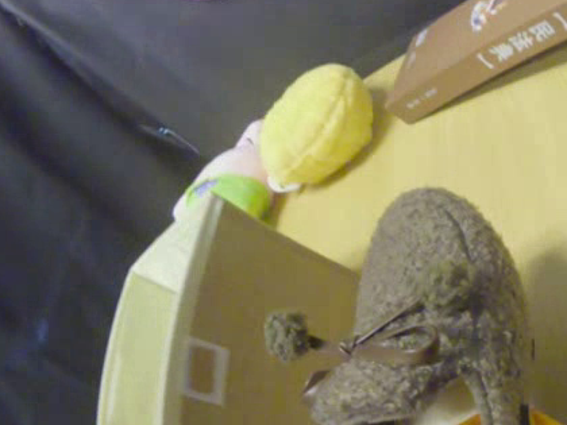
- How far back from the lens is the brown book seen at (496, 31)?
(A) 36 cm (B) 8 cm (C) 17 cm
- A
- Need the closer of the storage box seen at (219, 393) and the yellow plush toy seen at (316, 123) to the camera.
(A) the storage box (B) the yellow plush toy
- A
- Would you say the point at (285, 12) lies more than 57 cm from where the camera is?
(A) No (B) Yes
- B
- What's the straight distance from the storage box seen at (219, 393) over to the brown book seen at (496, 31)?
(A) 150 cm (B) 79 cm (C) 41 cm (D) 285 cm
- C
